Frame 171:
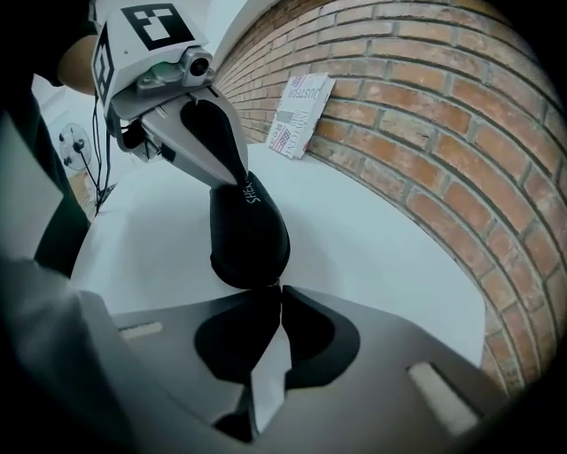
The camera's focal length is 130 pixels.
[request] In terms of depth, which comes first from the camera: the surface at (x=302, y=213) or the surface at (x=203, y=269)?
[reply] the surface at (x=203, y=269)
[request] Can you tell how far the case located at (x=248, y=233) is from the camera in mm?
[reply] around 111 millimetres
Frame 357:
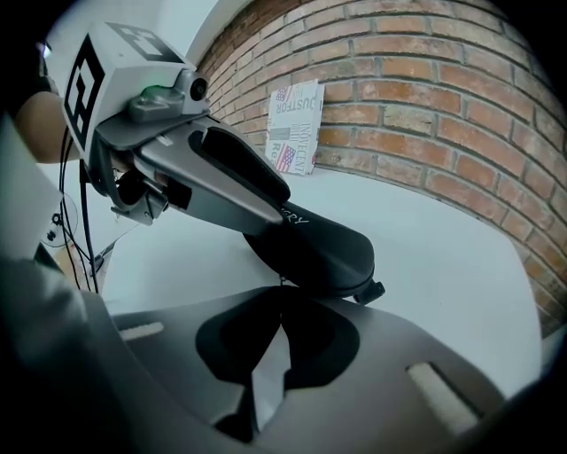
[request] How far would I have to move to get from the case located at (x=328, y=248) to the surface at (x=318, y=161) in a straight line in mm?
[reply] around 382 millimetres
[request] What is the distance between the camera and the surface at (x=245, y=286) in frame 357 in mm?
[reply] around 130 millimetres
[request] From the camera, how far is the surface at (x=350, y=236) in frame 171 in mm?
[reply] around 177 millimetres
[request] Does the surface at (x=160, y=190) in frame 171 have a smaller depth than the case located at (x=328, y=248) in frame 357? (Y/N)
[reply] N
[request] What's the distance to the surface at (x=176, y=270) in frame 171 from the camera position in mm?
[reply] around 117 millimetres
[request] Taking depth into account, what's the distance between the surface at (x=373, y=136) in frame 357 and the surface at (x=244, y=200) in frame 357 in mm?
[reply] around 352 millimetres
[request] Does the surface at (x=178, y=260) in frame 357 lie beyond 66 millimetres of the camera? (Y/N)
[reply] Y
